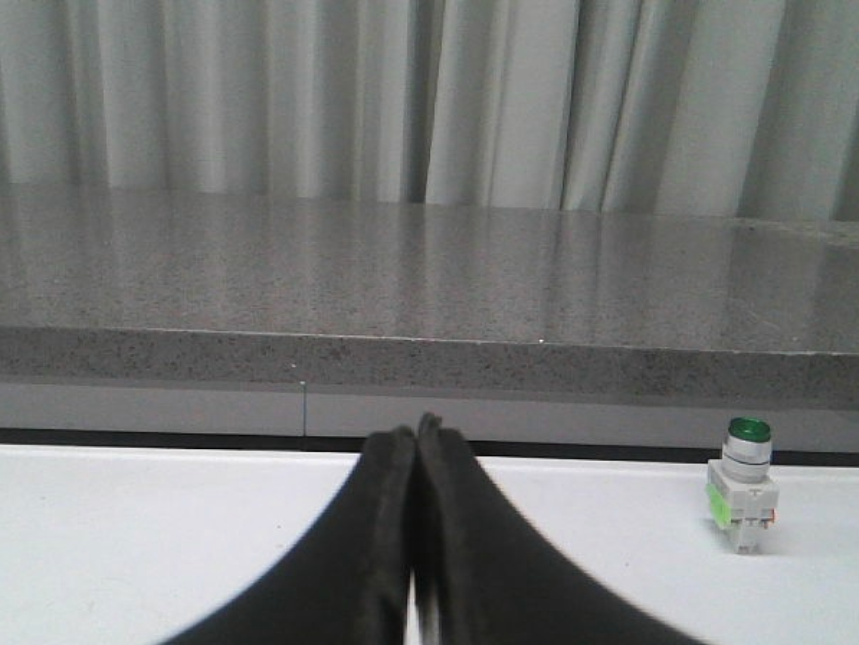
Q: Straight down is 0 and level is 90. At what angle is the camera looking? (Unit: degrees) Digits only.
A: 71
